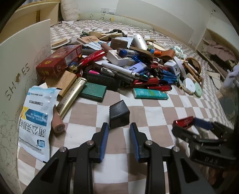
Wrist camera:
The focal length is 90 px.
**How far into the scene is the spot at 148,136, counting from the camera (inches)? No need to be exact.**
around 5in

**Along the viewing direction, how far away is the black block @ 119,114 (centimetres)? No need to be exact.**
around 12cm

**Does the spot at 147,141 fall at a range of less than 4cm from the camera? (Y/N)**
N

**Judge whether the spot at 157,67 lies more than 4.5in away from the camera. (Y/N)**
Y

